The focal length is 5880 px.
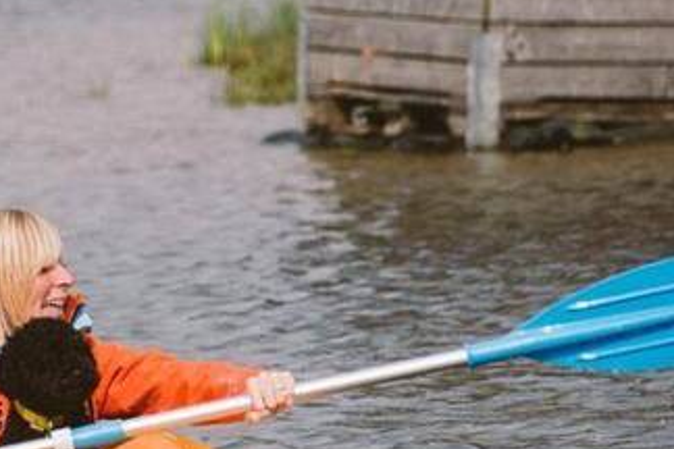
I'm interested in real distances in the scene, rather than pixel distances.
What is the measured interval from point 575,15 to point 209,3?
17.7 metres

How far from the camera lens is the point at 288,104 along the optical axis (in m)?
33.5

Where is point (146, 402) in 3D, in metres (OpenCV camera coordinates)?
(-0.45, 0.42, 13.92)

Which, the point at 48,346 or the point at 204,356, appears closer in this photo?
the point at 48,346

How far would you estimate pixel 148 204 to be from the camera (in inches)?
1060

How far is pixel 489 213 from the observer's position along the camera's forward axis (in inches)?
987

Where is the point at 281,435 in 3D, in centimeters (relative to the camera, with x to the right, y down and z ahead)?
(-17, 66, 1850)

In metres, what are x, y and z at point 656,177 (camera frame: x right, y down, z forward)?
(1.43, -0.21, 26.34)

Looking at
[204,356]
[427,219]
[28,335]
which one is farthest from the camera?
[427,219]

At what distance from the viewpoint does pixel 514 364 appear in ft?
65.4

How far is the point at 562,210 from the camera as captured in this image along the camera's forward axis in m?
25.0

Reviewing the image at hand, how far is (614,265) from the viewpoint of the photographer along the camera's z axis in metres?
22.6

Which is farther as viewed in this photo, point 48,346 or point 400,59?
point 400,59

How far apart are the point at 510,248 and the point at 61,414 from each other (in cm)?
1030

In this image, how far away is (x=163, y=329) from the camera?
69.9 ft

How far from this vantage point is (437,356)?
14.1 meters

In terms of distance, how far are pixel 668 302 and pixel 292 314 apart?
267 inches

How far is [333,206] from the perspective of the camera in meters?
26.2

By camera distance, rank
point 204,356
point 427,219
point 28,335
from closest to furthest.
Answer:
point 28,335
point 204,356
point 427,219

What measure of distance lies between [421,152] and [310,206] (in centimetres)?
218

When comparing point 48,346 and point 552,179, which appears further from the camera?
point 552,179

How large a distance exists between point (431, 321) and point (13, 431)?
7.68m

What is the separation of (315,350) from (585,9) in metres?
6.94
